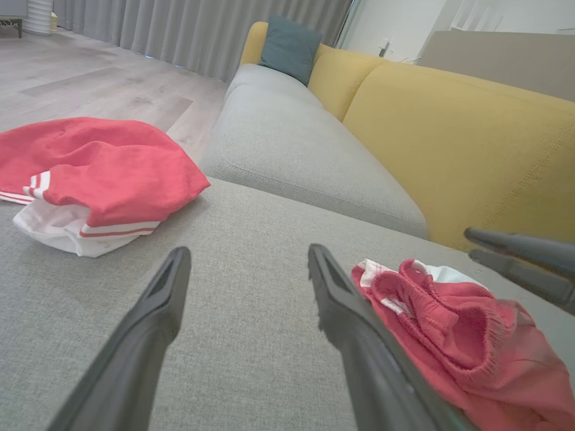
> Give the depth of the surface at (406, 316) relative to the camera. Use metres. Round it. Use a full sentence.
The estimated depth of the surface at (406, 316) from the camera is 0.26 m.
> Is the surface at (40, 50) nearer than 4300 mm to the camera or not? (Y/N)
Y.
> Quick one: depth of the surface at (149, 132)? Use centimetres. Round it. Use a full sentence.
In camera coordinates, the surface at (149, 132) has a depth of 34 cm.
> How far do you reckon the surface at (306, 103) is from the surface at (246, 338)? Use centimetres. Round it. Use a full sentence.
A straight line from the surface at (306, 103) to the surface at (246, 338) would be 143 cm long.
